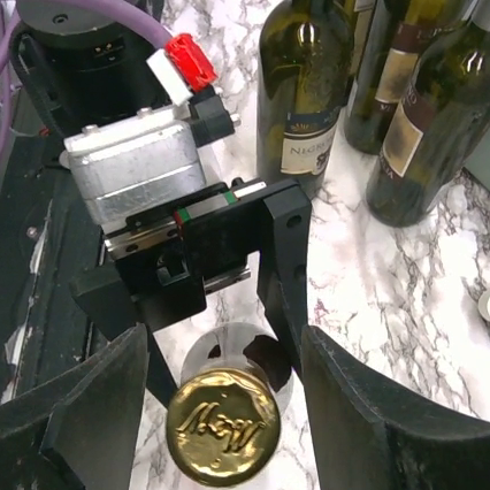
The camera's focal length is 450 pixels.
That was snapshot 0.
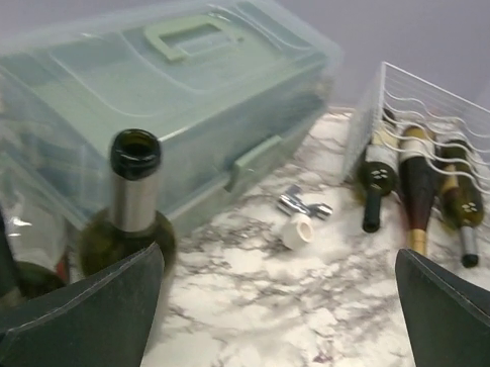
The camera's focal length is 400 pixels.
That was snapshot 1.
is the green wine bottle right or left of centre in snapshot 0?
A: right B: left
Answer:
A
